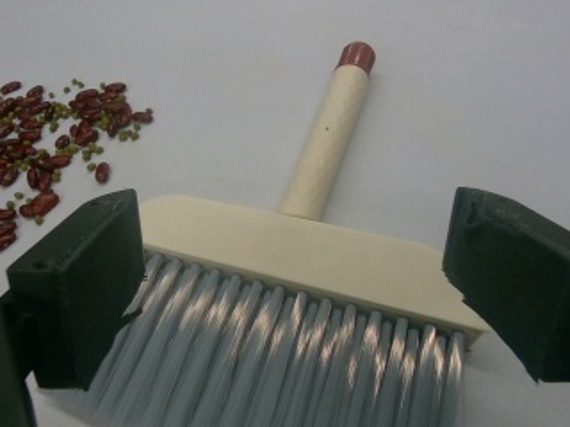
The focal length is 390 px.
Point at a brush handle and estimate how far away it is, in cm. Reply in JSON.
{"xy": [305, 200], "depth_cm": 18.4}
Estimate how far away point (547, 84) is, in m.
0.231
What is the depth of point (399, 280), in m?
0.151
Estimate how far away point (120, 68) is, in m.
0.305
